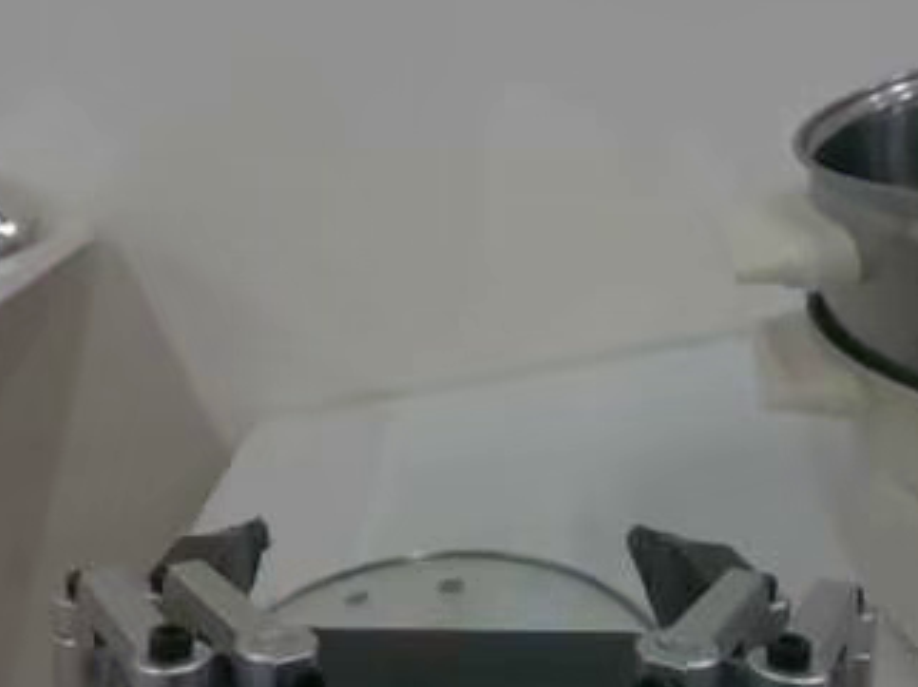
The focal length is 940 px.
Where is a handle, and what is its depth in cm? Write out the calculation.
Position in the image: (791, 243)
Opposite edges: (729, 253), (847, 232)
Apparent size = √((847 - 729)² + (253 - 232)²) = 120 px
Real size ≈ 4.4 cm
Distance = focal length × real size / apparent size = 940 × 4.4 / 120 = 34.5 cm
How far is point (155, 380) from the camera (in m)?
0.81
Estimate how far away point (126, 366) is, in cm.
81.1
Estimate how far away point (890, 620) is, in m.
0.43
